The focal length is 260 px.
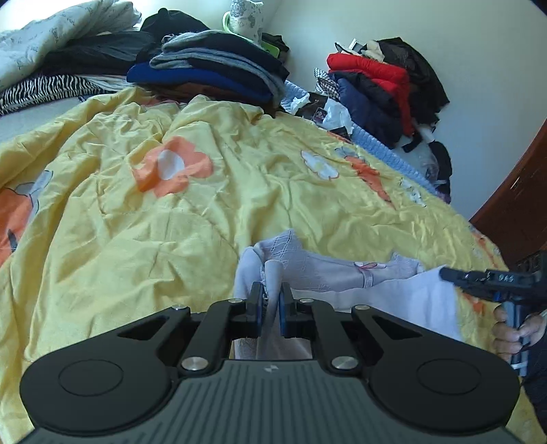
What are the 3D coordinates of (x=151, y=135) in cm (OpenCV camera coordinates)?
(-15.8, -12.3, 29.9)

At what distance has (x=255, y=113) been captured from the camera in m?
0.416

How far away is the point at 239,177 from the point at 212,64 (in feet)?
0.877

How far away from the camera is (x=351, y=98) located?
1.252m

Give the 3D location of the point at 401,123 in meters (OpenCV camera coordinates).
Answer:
(0.811, -0.642, 1.337)

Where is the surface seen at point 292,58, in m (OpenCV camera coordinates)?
(0.206, -1.606, 2.035)

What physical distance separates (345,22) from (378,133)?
4.205 ft

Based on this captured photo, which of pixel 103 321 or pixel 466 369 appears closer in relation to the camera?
pixel 466 369

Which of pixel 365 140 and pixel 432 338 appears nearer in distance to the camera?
pixel 432 338

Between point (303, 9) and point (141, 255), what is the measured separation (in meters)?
2.634

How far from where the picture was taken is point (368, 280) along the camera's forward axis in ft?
0.797

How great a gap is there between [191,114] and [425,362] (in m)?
0.328

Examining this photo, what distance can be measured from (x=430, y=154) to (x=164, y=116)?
172.2 centimetres

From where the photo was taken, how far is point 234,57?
0.382 meters

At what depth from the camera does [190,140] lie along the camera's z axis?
0.874 feet

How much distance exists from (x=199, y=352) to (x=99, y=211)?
0.580ft

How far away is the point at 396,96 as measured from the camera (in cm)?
119.6

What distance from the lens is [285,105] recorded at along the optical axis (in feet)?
2.151

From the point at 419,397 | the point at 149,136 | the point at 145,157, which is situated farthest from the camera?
the point at 149,136

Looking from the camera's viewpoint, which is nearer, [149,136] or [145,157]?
[145,157]

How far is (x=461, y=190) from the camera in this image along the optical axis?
1.726m

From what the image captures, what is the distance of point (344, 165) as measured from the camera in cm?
46.4

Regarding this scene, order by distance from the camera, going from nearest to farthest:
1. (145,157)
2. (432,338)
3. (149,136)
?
(432,338)
(145,157)
(149,136)
